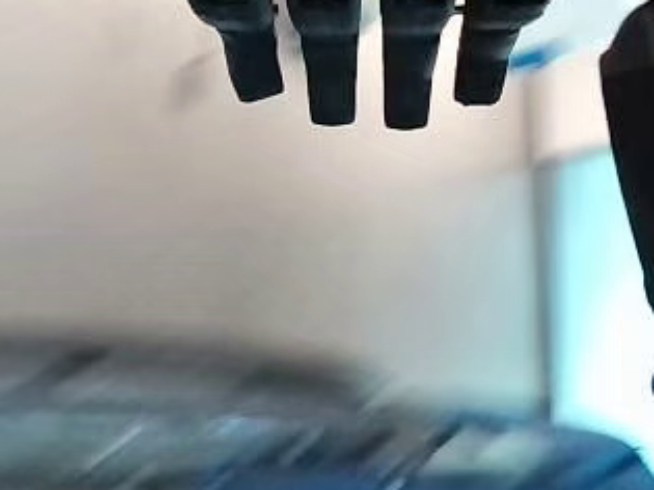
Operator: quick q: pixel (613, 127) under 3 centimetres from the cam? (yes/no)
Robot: no
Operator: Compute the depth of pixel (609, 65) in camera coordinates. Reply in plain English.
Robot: That's 6.0 centimetres.
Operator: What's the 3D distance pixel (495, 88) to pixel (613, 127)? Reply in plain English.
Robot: Around 10.7 centimetres, point to point.
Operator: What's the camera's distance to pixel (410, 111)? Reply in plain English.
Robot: Estimated at 18.1 centimetres.
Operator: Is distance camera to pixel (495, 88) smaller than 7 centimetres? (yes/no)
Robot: no
